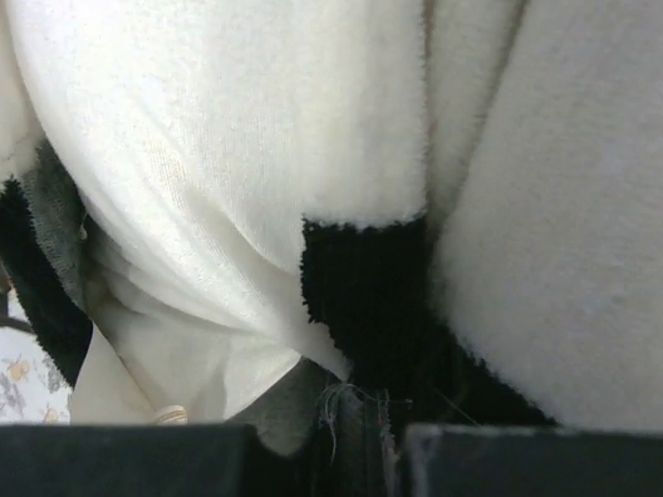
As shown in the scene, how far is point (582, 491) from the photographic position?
3.0cm

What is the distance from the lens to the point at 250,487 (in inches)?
1.36

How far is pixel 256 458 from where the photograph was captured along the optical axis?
0.036 m

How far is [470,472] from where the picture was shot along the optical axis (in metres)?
0.031

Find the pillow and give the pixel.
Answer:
[199,181]

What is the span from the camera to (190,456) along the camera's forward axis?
3.3 cm

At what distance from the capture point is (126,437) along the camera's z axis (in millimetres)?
35

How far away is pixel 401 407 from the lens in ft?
0.273

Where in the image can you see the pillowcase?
(374,319)

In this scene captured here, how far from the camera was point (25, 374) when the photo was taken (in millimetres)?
383

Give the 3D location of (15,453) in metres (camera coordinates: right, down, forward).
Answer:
(-0.019, 0.013, 0.034)

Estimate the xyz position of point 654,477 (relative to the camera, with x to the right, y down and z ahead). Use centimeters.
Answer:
(1.9, 1.3, 3.0)
